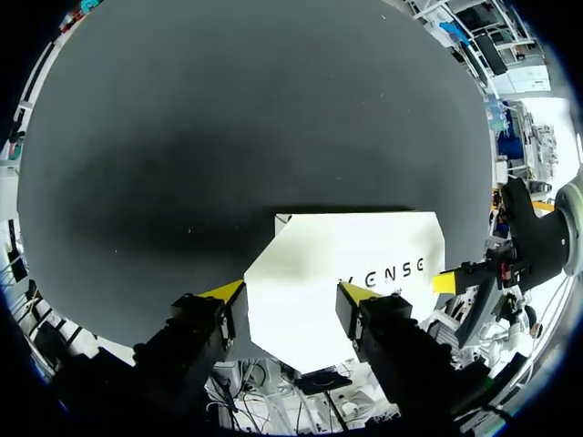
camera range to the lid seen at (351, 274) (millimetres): 157
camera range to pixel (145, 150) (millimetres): 138
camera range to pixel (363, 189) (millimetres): 204
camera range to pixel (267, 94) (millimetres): 163
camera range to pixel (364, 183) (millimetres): 204
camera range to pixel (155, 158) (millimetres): 143
